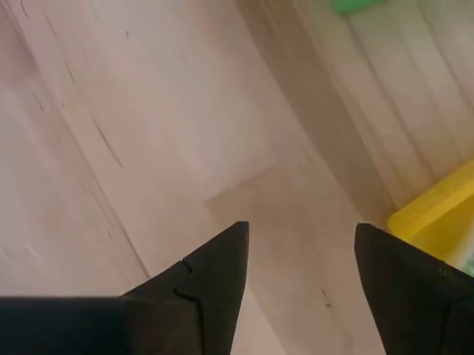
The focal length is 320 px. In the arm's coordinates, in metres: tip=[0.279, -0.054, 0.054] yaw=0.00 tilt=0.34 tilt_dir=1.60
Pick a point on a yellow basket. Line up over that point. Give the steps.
Yellow basket: pixel (457, 202)
Spot straight below the gripper: (298, 210)
Error right in the image ≈ 0.083 m
Error up in the image ≈ 0.005 m
Image right, in the arm's axes = (cos(yaw), sin(yaw)) = (cos(0.00), sin(0.00)) = (1.000, 0.000)
Image up, in the arm's axes = (-sin(yaw), cos(yaw)) = (0.000, 1.000)
Move = error right · image right + error up · image up = 0.083 · (1.000, 0.000) + 0.005 · (0.000, 1.000) = (0.083, 0.005) m
Goal = tip + move = (0.279, -0.054) + (0.083, 0.005) = (0.362, -0.049) m
Length of the move = √(0.083² + 0.005²) = 0.083 m
Lined up to begin with (within 0.02 m)? 0.083 ≥ 0.02, so no
